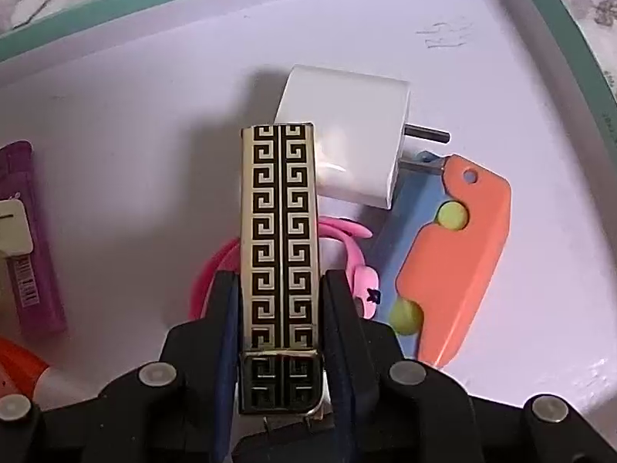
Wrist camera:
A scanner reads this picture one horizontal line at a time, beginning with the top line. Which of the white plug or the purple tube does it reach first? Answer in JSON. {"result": "the white plug"}
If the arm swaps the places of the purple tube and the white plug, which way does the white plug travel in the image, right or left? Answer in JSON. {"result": "left"}
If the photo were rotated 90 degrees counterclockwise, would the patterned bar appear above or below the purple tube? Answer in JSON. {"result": "above"}
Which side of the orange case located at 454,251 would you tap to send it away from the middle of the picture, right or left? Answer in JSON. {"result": "left"}
